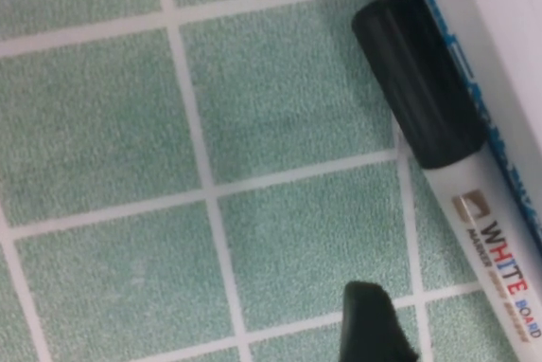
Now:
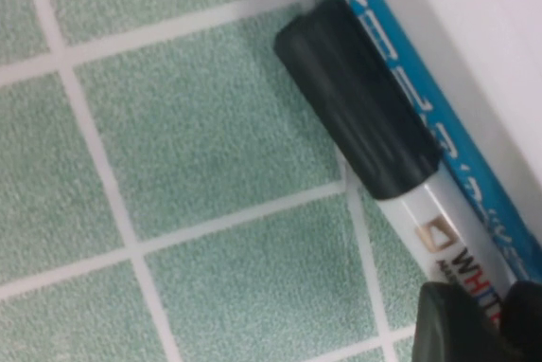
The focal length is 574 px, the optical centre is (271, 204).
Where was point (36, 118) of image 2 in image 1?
[142, 67]
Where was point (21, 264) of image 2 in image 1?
[113, 194]
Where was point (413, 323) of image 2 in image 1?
[445, 287]
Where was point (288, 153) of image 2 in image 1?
[350, 119]
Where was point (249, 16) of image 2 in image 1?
out of view
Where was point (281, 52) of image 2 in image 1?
[357, 30]
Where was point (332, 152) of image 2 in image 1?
[389, 122]
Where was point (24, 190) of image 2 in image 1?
[124, 129]
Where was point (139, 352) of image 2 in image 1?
[203, 285]
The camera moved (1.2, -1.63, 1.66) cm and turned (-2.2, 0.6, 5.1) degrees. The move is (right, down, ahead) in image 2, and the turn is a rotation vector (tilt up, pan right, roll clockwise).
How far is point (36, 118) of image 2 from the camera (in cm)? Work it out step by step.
Match in image 1: (142, 67)
Lens distortion: small
Without the rotation = (142, 67) rotated by (2.2, -0.6, -5.1) degrees = (122, 56)
Shift in x = 122 - 36 = 86 px
Pixels from centre = 122 - 271 = -149 px
Depth = (focal length · move right - pixels from centre · move ahead) / shift = (574 · 1.2 - (-149) · 1.66) / 86 = (688.8 - (-247.34)) / 86 = 936.14 / 86 = 10.9 cm
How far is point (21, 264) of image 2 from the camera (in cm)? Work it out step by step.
Match in image 1: (113, 194)
Lens distortion: small
Without the rotation = (113, 194) rotated by (2.2, -0.6, -5.1) degrees = (105, 186)
Shift in x = 105 - 21 = 84 px
Pixels from centre = 105 - 271 = -166 px
Depth = (focal length · move right - pixels from centre · move ahead) / shift = (574 · 1.2 - (-166) · 1.66) / 84 = (688.8 - (-275.56)) / 84 = 964.36 / 84 = 11.5 cm
